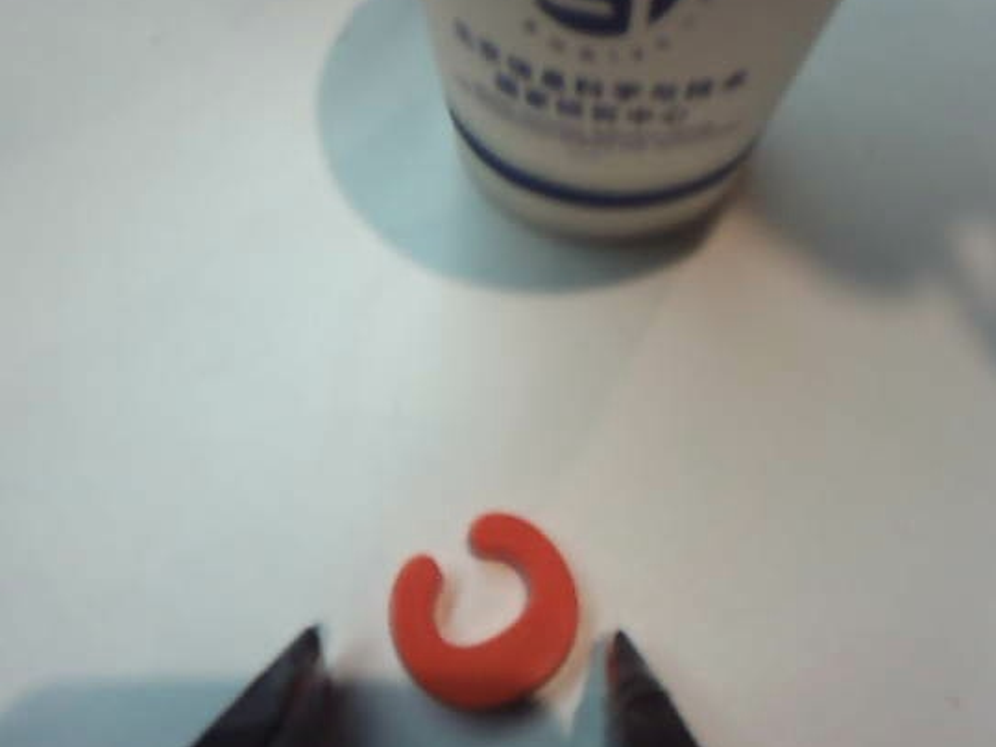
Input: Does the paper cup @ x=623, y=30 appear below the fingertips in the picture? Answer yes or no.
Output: No.
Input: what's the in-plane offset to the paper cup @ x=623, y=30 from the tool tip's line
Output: 2 cm to the right, 6 cm up.
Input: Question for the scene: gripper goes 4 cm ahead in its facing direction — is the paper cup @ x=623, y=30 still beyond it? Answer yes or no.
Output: No.
